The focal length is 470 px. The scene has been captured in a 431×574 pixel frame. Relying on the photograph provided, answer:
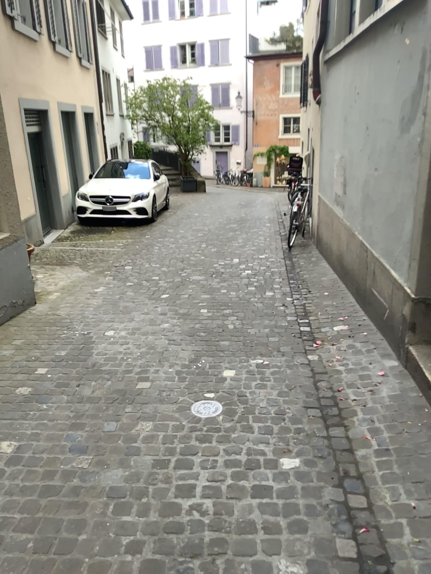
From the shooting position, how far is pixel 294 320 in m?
4.25

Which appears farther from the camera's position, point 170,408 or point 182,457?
point 170,408

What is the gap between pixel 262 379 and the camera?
3.25 m

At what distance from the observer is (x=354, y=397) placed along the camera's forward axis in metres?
2.94

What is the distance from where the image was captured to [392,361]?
3322mm

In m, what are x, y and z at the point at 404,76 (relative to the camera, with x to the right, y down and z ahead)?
(1.24, -1.34, 3.11)

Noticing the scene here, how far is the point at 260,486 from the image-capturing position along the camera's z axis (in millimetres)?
2195

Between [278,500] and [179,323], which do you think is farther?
[179,323]

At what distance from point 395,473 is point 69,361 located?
2.38 meters

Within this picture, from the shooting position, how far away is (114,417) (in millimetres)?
2805

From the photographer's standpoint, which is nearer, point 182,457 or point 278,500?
point 278,500

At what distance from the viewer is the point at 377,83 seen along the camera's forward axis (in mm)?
3744

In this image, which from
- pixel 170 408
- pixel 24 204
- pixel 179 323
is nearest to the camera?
pixel 170 408

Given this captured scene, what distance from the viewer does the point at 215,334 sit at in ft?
13.2

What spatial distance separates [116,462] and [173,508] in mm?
457

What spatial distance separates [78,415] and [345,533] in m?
1.64

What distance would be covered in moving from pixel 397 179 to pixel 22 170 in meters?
3.49

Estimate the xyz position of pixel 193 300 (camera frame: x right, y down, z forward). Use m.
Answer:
(-0.22, 0.20, 4.84)

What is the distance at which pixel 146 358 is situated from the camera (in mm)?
3594

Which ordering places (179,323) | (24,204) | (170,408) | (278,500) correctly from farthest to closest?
(24,204), (179,323), (170,408), (278,500)

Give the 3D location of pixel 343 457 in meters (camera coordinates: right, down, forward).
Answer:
(0.65, 0.90, 2.40)

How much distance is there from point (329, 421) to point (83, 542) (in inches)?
57.9

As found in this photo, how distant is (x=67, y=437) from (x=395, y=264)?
2.42 metres
